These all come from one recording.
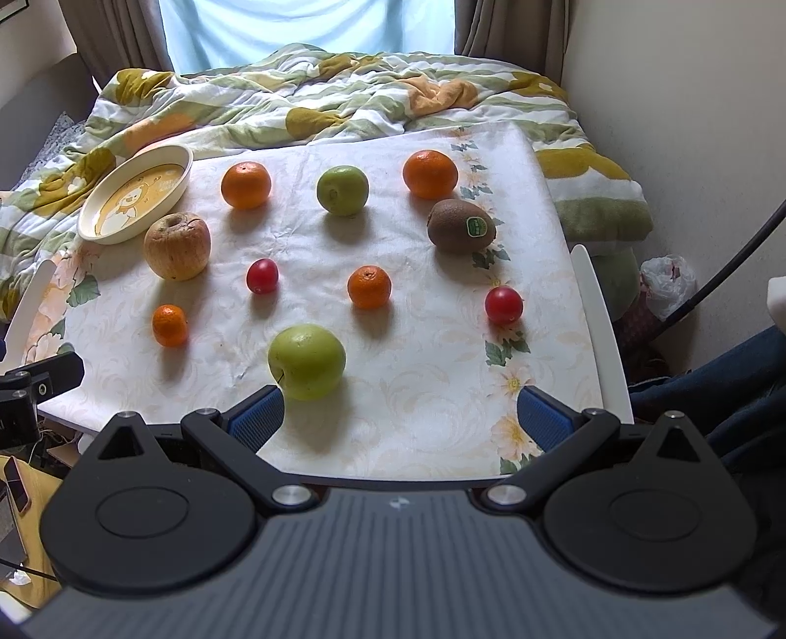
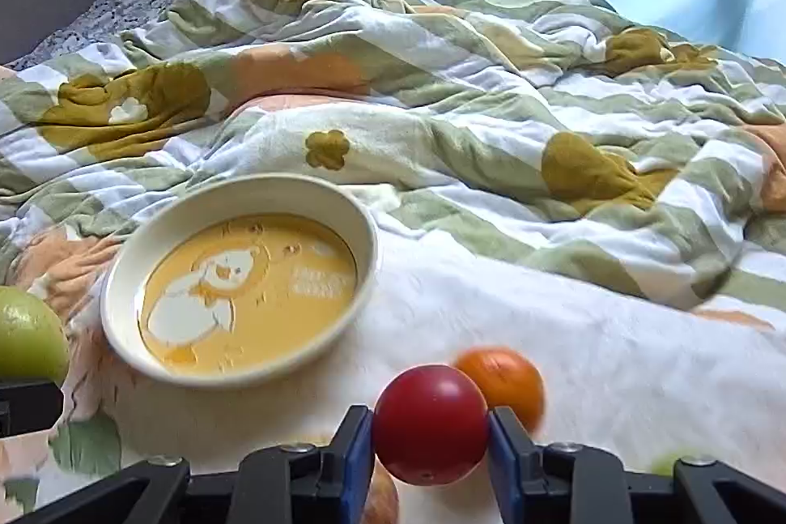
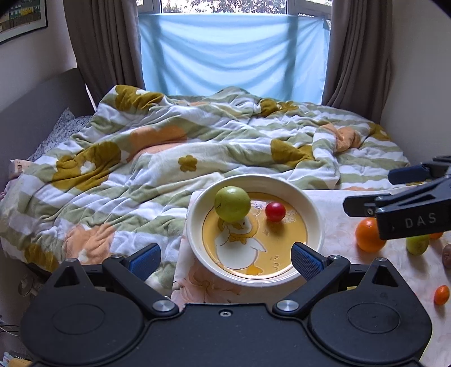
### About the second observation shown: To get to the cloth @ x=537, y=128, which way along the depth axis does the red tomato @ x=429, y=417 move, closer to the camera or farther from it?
Farther

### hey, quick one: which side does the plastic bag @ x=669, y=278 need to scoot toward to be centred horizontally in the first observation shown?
Left

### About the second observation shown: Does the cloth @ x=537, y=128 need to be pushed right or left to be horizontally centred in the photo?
Left

